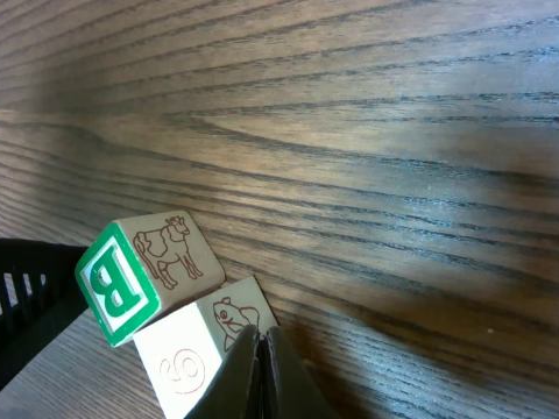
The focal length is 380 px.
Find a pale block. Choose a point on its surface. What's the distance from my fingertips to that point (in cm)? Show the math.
Where the fingertips would meet: pixel (260, 346), depth: about 9.5 cm
Pale block: pixel (185, 342), depth: about 9.9 cm
Ahead = object depth - fingertip depth = 9.9 - 9.5 = 0.4 cm
Right of the fingertips: about -2.0 cm
Down from the fingertips: about 0.1 cm
Straight-line distance = sqrt(ahead^2 + right^2 + down^2) = sqrt(0.4^2 + (-2.0)^2 + 0.1^2) = 2.0 cm
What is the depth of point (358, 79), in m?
0.10
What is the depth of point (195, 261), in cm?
12.0
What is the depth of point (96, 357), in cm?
17.1
